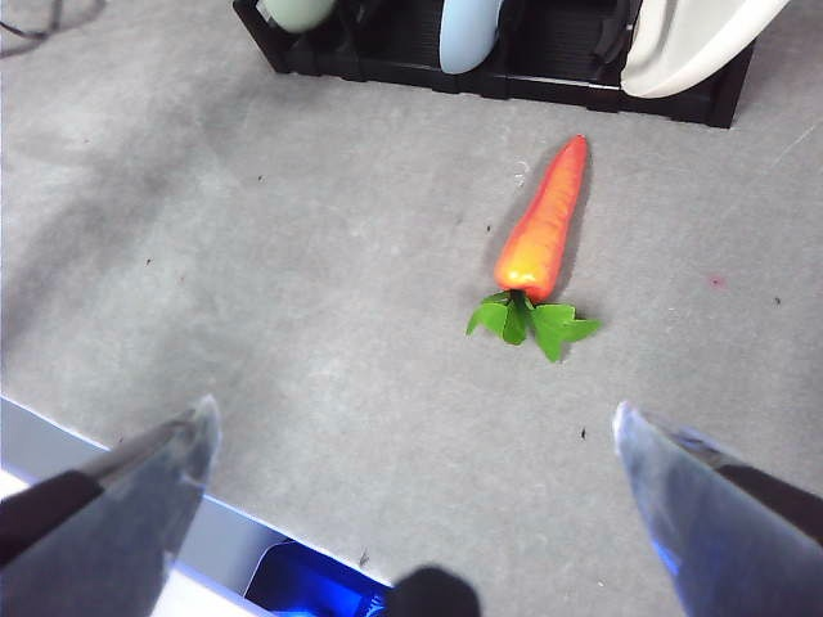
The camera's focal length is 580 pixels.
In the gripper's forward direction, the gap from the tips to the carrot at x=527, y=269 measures 0.25m.
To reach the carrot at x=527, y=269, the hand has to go right.
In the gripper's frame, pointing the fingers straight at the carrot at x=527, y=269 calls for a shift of 0.07m right and 0.04m down.
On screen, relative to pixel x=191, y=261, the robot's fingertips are lower.
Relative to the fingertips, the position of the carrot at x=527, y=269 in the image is higher.
